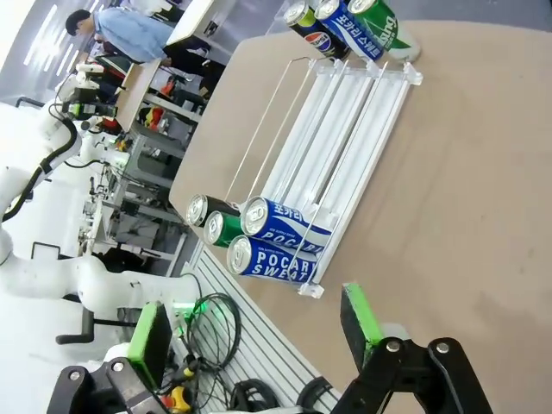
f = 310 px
Input: At what distance from the camera does the rack @ (345, 112) appear?
Output: approximately 51.1 cm
Input: Depth reading at the spot at (465, 168)?
Output: approximately 34.3 cm
Input: What distance separates the spot at (126, 391) from the camera?
Output: approximately 7.4 cm
Input: Is it the case that the spot at (232, 79) is closer to the camera than the spot at (82, 228)?
Output: yes
